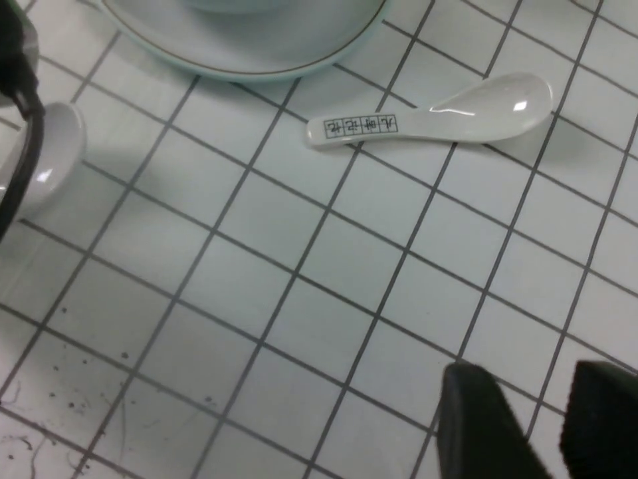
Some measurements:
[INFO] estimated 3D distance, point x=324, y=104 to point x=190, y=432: 18.8 cm.
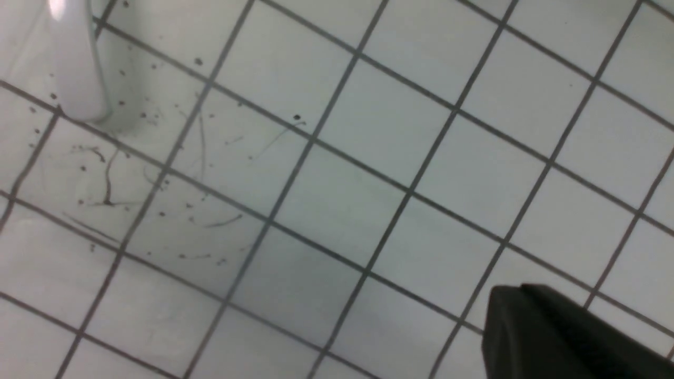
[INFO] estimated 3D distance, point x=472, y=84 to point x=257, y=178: 10.0 cm.
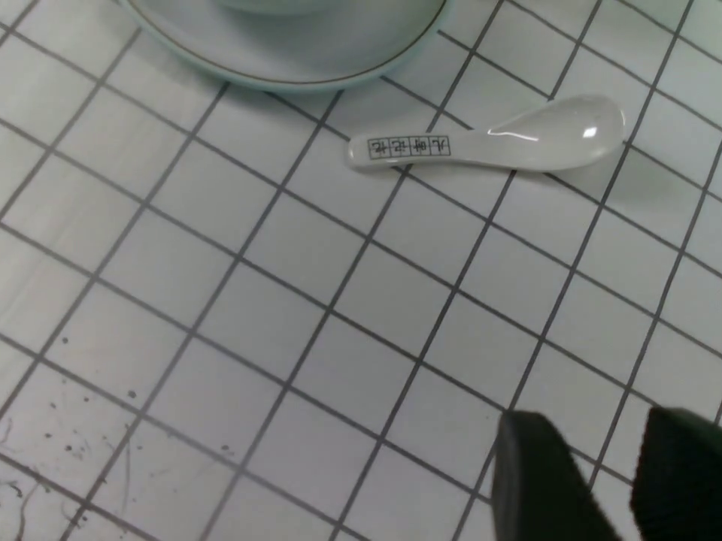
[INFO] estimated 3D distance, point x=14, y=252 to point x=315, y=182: 13.6 cm.
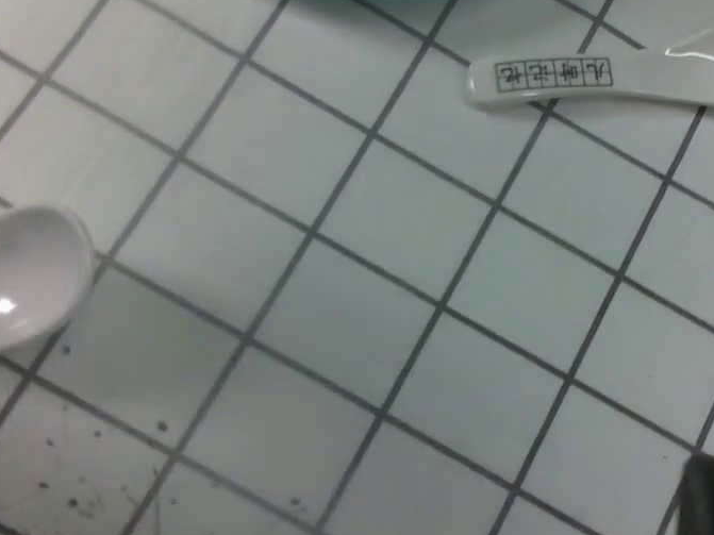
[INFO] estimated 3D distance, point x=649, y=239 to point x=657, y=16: 8.5 cm.
